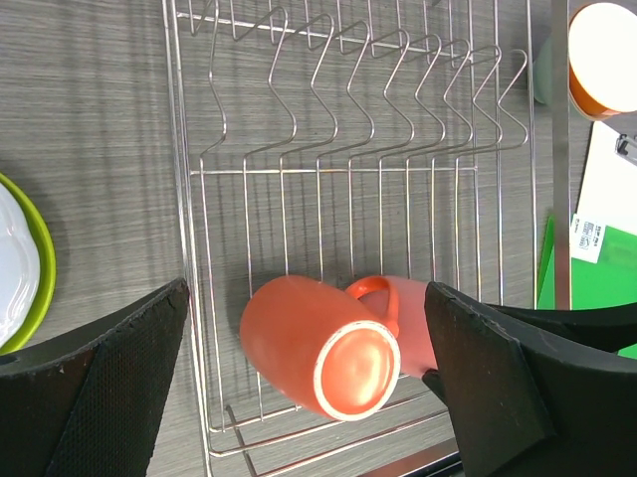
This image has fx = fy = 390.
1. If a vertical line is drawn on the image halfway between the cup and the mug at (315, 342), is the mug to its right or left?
left
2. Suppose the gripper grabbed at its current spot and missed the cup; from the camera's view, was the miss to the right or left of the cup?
left
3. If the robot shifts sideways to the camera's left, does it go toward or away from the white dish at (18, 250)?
toward
